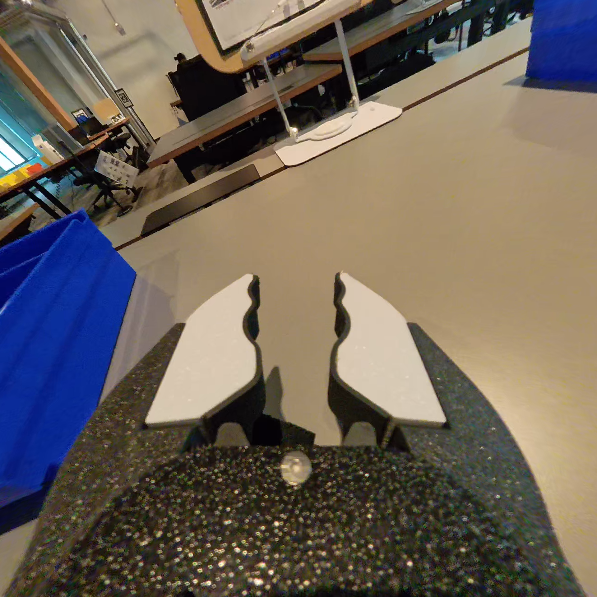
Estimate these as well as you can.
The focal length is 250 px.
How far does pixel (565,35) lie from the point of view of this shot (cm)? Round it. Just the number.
30

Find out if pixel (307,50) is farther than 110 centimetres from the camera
Yes

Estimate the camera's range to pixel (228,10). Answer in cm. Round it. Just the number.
39

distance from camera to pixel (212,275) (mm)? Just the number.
312

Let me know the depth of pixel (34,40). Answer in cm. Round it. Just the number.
464

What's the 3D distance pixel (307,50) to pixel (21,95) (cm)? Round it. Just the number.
621

